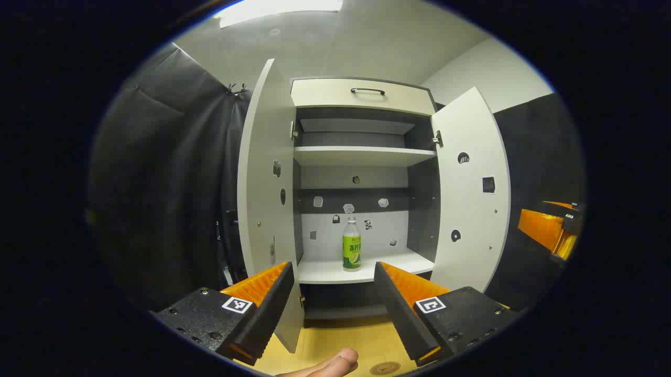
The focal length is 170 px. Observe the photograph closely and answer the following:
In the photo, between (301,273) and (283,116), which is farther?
(301,273)

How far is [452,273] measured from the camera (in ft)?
1.11

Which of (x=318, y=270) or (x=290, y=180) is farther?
(x=318, y=270)

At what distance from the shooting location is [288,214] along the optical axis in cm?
37.7

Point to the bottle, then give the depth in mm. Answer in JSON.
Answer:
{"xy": [351, 245], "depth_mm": 492}

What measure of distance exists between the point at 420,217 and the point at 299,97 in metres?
0.66

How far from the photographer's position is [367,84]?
0.45 metres

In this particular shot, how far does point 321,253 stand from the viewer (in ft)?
2.26

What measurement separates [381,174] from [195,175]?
2.628ft

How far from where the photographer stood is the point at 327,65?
1.44 m

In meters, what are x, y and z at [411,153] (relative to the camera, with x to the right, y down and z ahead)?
(0.244, -0.136, 0.481)

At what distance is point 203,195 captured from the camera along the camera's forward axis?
0.56 m

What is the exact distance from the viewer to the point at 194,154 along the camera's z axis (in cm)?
49.1

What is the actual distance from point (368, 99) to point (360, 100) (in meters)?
0.03

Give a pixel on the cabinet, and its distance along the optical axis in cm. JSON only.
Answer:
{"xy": [361, 156], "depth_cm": 53.6}

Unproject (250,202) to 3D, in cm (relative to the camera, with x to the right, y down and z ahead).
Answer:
(-10.7, 1.6, 19.3)

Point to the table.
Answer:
(335,343)

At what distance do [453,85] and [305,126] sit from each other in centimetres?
207.4

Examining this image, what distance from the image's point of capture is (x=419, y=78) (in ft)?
4.75

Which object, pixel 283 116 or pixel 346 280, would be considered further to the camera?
pixel 346 280
